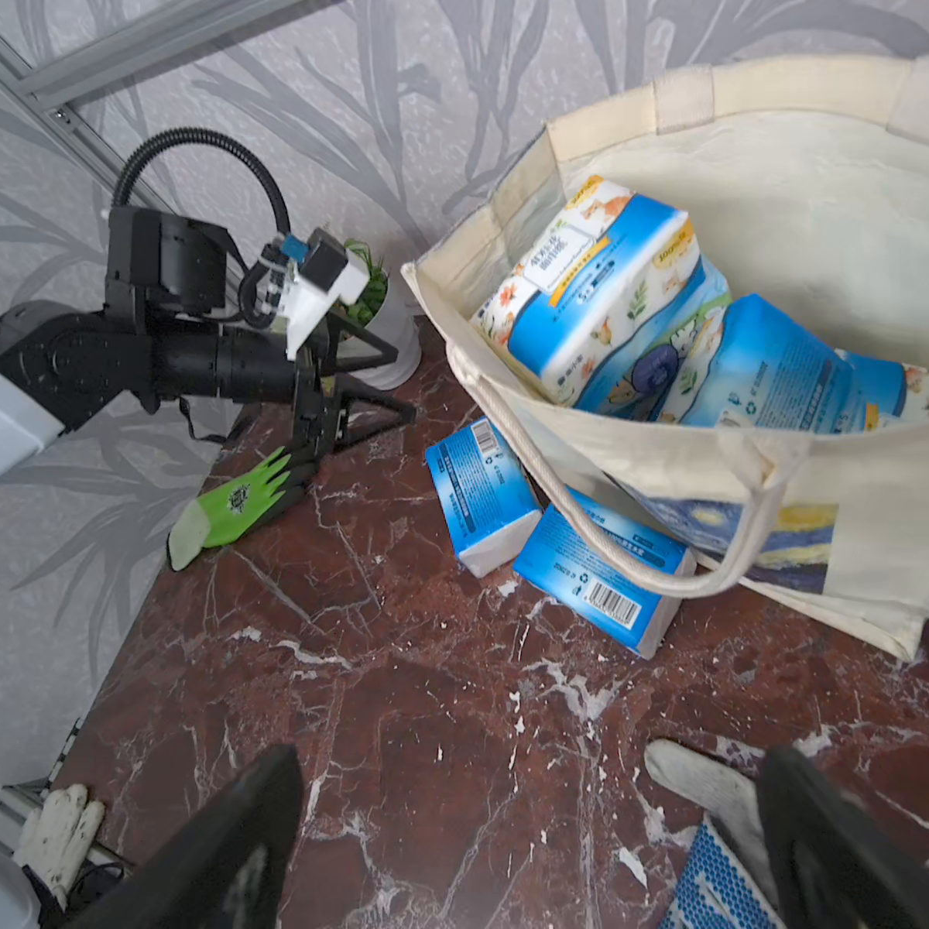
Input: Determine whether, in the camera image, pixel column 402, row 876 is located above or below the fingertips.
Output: Pixel column 402, row 876 appears below the fingertips in the camera image.
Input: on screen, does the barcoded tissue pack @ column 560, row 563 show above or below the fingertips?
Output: The barcoded tissue pack @ column 560, row 563 appears above the fingertips in the frame.
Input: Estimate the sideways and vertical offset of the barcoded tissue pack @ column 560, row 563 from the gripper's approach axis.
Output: The in-plane displacement from the gripper axis to the barcoded tissue pack @ column 560, row 563 amounts to 2.8 cm to the right and 18.8 cm down.
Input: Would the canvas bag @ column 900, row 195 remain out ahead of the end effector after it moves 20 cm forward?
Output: yep
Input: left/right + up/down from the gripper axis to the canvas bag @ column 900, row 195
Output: Aligning the claw with the canvas bag @ column 900, row 195 in gripper coordinates takes 22.8 cm to the right and 8.4 cm up.
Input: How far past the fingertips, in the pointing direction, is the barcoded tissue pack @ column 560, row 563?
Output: 31.4 cm more.
